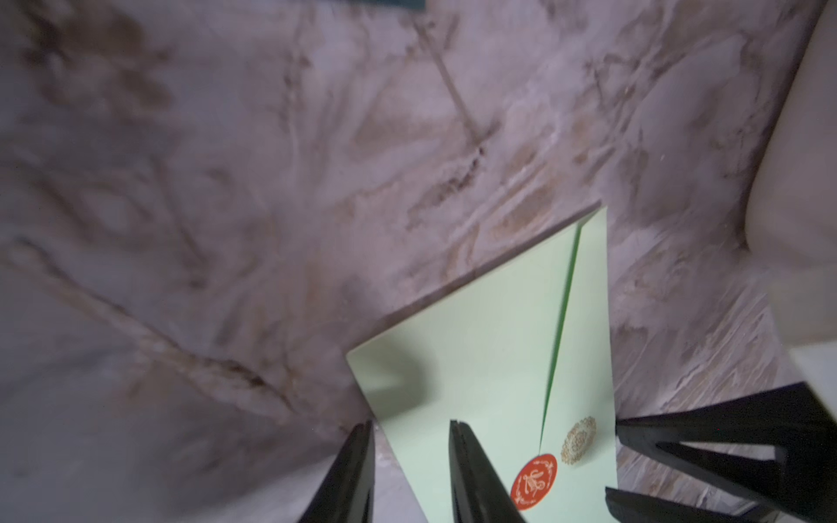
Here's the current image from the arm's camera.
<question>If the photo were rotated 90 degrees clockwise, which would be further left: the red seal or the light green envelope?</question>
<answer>the red seal</answer>
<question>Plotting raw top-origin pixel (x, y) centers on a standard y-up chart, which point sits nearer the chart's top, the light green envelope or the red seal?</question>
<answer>the red seal</answer>
